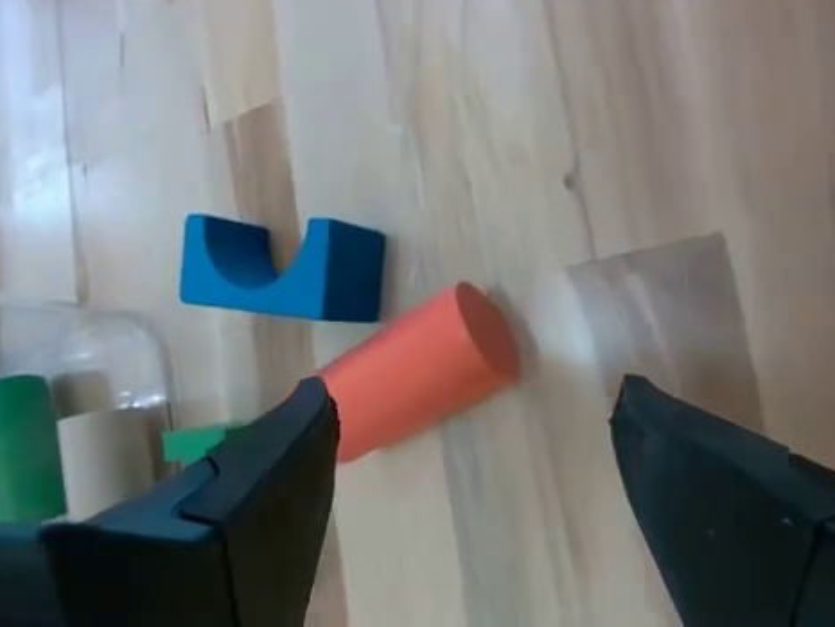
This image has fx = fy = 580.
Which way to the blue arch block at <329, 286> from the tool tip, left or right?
Pretty sure it's left.

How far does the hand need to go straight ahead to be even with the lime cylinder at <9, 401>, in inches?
Approx. 4.5 inches.

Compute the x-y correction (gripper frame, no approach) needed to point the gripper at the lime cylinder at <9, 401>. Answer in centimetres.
Shift 18.1 centimetres left and 6.2 centimetres down.

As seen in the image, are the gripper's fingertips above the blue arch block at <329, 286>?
No.

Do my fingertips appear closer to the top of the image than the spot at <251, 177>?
No.

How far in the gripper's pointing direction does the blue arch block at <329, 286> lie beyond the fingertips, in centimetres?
I'd say 6.4 centimetres.

